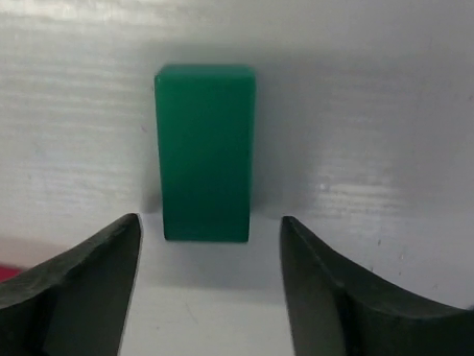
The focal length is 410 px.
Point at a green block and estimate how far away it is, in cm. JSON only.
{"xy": [205, 102], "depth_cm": 12.3}
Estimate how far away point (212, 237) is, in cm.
14.4
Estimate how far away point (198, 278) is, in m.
0.172
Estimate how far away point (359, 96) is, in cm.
13.5
